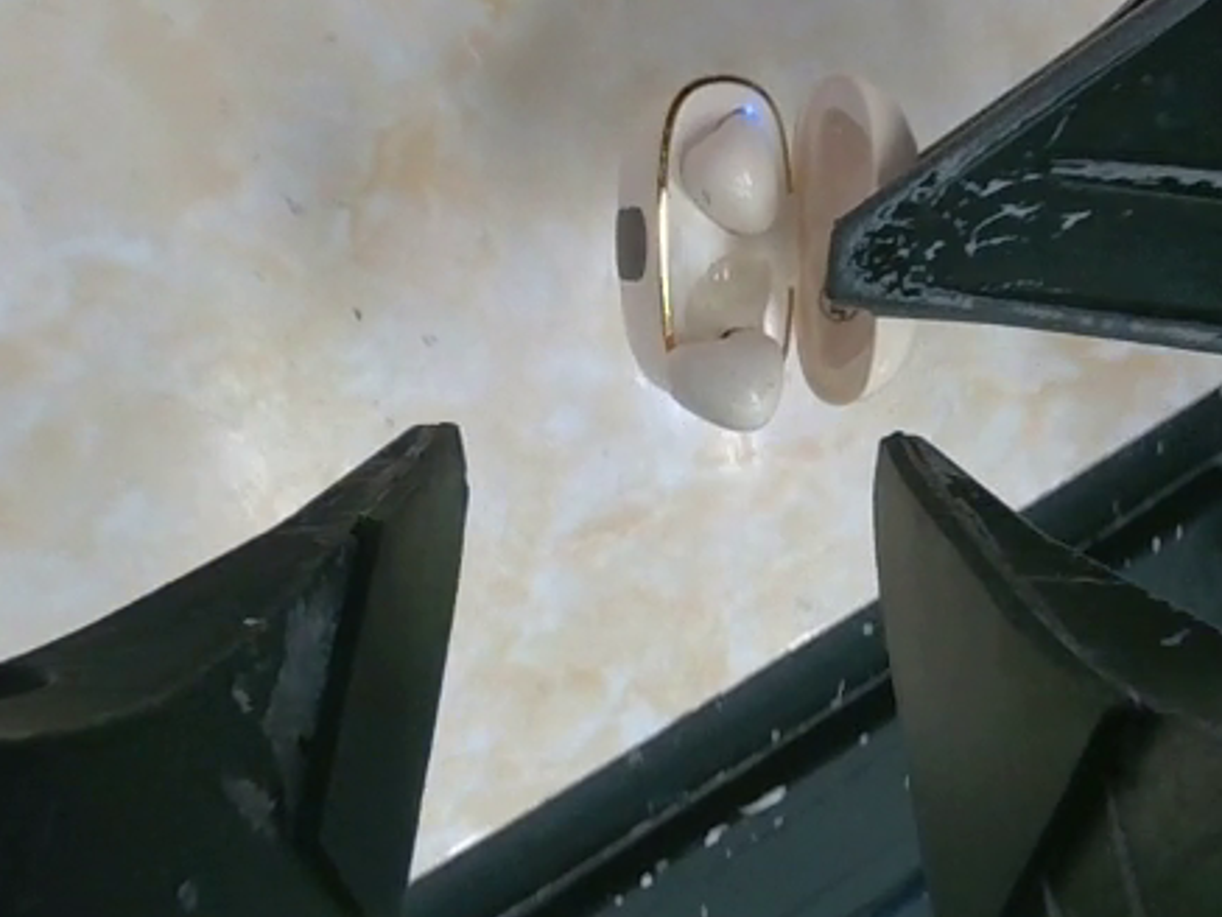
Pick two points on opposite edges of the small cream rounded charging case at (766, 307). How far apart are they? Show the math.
True size ≈ 5.3 cm
Opposite edges: (766, 93), (766, 423)
Size in pixels = 423 − 93 = 330 px
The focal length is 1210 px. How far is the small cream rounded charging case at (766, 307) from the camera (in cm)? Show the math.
Distance from the camera = focal length × true size / size in pixels = 1210 × 5.3 / 330 = 19.4 cm
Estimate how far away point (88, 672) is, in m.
0.076
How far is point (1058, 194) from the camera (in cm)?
17.6
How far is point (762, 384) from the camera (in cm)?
19.0
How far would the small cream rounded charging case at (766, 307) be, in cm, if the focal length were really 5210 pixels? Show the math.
Distance from the camera = focal length × true size / size in pixels = 5210 × 5.3 / 330 = 83.7 cm
